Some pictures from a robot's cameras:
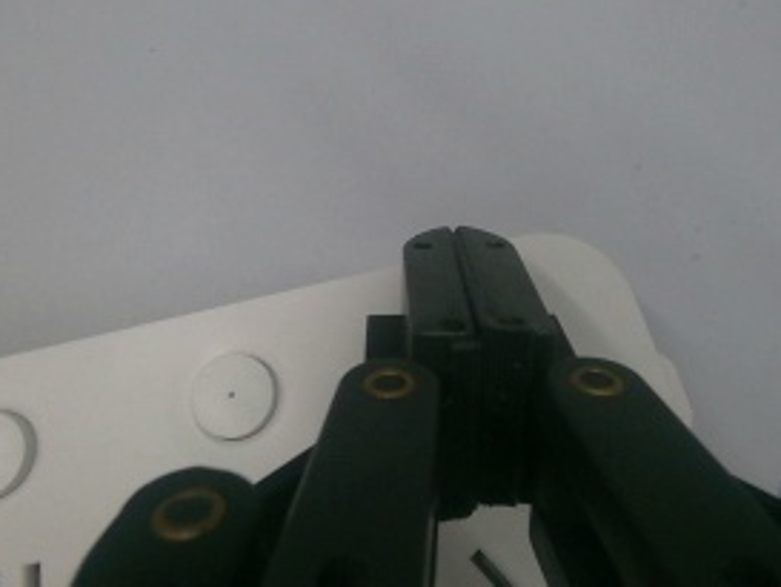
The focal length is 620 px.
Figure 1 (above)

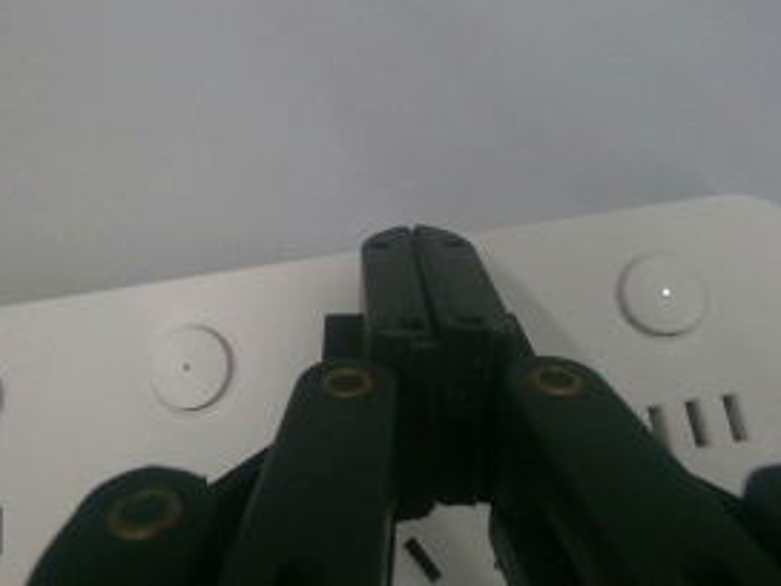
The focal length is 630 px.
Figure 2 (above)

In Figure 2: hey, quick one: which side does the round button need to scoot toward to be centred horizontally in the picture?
left
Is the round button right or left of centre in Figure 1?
left
